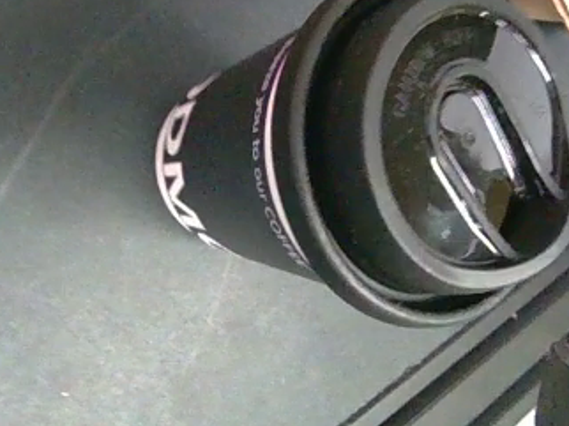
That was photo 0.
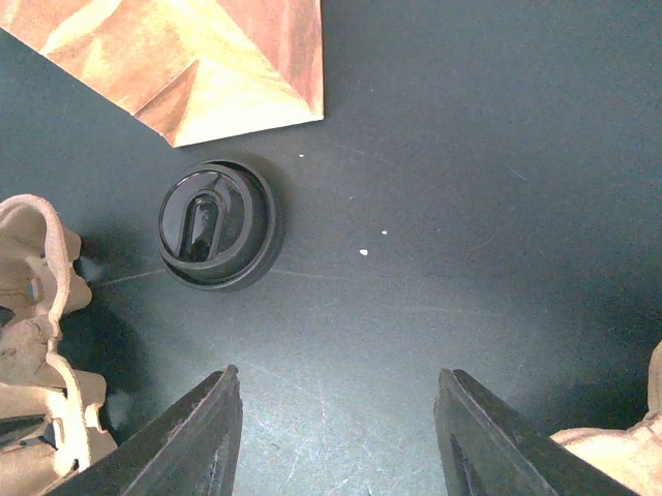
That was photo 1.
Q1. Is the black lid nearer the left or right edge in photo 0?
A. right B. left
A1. A.

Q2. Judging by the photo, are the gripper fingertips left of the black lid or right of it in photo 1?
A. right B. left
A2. A.

